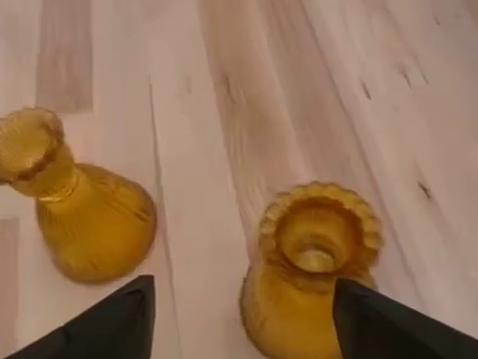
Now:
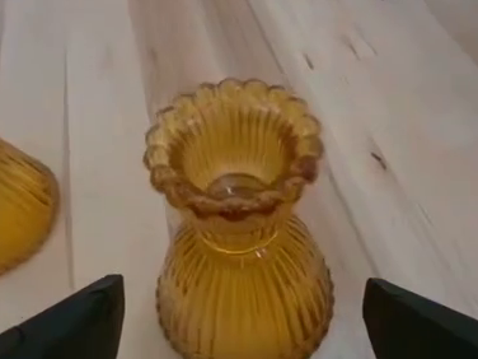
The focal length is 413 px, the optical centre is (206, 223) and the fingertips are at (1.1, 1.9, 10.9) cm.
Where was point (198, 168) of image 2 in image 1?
[289, 238]
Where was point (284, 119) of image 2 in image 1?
[354, 213]
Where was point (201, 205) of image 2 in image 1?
[290, 270]
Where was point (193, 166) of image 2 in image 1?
[286, 239]
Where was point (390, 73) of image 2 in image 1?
[440, 104]
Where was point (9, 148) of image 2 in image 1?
[120, 180]
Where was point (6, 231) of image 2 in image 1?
[121, 247]
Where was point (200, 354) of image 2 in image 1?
[275, 352]
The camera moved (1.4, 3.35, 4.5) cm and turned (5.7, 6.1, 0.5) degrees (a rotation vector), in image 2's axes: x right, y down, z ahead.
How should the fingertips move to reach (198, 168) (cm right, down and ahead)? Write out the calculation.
Match in image 1: (289, 238)
Lens distortion: small
Without the rotation = (289, 238) rotated by (-5.7, -6.1, -0.5) degrees = (245, 278)
Parallax in y = 278 - 168 = 110 px
Pixels from centre = 278 - 223 = 55 px
Depth = (focal length * move down - pixels from centre * move ahead) / parallax = (413 * 3.35 - 55 * 4.5) / 110 = (1383.55 - 247.5) / 110 = 1136.05 / 110 = 10.3 cm
Right of the camera = (x - centre x) * depth / focal length = (198 - 206) * 10.3 / 413 = -0.2 cm
Down from the camera = (y - centre y) * depth / focal length = (168 - 223) * 10.3 / 413 = -1.4 cm
Offset = (right, down, depth) - fingertips = (-0.2, -1.4, 10.3) - (1.1, 1.9, 10.9) = (-1.3, -3.3, -0.6) cm
Would closing now pinch that exact spot? no
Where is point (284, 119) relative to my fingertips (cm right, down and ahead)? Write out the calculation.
Match in image 1: (354, 213)
Lens distortion: small
Without the rotation = (354, 213) rotated by (-5.7, -6.1, -0.5) degrees = (306, 253)
Parallax in y = 253 - 119 = 134 px
Pixels from centre = 253 - 223 = 30 px
Depth = (focal length * move down - pixels from centre * move ahead) / parallax = (413 * 3.35 - 30 * 4.5) / 134 = (1383.55 - 135) / 134 = 1248.55 / 134 = 9.3 cm
Right of the camera = (x - centre x) * depth / focal length = (284 - 206) * 9.3 / 413 = 1.8 cm
Down from the camera = (y - centre y) * depth / focal length = (119 - 223) * 9.3 / 413 = -2.3 cm
Offset = (right, down, depth) - fingertips = (1.8, -2.3, 9.3) - (1.1, 1.9, 10.9) = (0.7, -4.2, -1.6) cm
Would closing now pinch that exact spot? no
